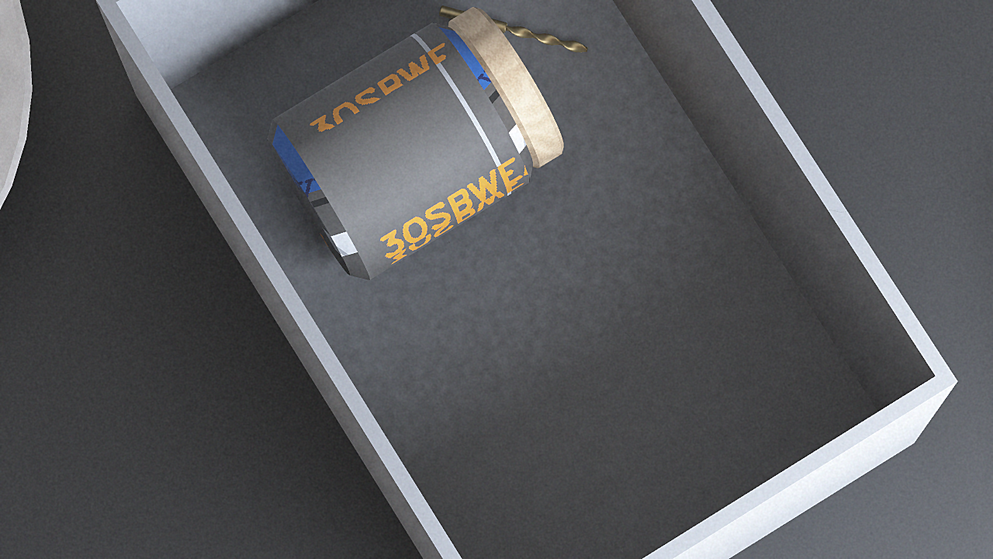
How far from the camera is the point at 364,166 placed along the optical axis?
1615mm

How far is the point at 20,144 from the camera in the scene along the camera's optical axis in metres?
1.653

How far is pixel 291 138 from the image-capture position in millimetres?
1624

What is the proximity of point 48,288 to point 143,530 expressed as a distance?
111mm

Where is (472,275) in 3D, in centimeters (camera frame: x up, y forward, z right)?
(0.2, 168.5, -1.0)

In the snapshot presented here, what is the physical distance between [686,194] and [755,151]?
103 millimetres

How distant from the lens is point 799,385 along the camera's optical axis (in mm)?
1676

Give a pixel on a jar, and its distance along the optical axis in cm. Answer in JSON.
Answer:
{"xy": [415, 142], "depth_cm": 161.7}

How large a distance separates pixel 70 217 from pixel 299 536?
0.550 ft

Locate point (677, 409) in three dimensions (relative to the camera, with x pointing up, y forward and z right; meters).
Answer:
(-0.054, 1.674, 0.076)

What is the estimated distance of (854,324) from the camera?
5.271 feet

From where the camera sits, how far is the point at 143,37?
63.11 inches

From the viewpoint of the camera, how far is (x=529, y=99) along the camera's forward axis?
1.626 m

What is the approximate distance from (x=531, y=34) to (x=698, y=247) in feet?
0.378

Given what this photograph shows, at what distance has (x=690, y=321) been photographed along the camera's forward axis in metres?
1.681
